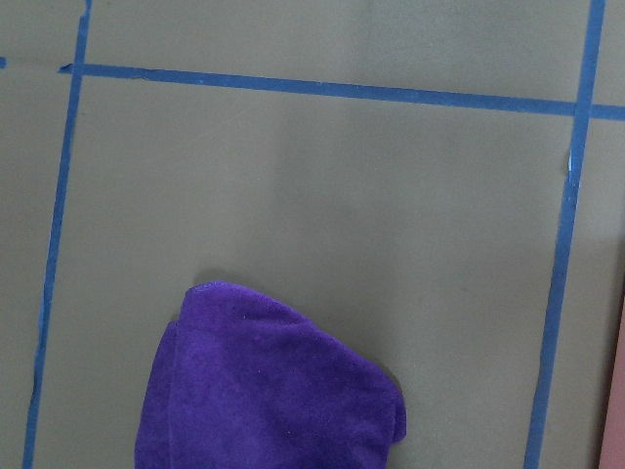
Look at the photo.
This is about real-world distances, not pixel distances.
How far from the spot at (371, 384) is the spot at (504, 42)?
roughly 0.269 metres
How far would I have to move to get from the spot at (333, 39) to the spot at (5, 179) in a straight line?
roughly 0.309 metres
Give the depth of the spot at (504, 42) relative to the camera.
roughly 0.331 metres
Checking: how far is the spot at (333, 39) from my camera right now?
roughly 0.352 metres
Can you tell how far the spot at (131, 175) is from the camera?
roughly 0.379 metres
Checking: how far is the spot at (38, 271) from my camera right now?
roughly 0.392 metres
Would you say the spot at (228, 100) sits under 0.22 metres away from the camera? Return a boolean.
false
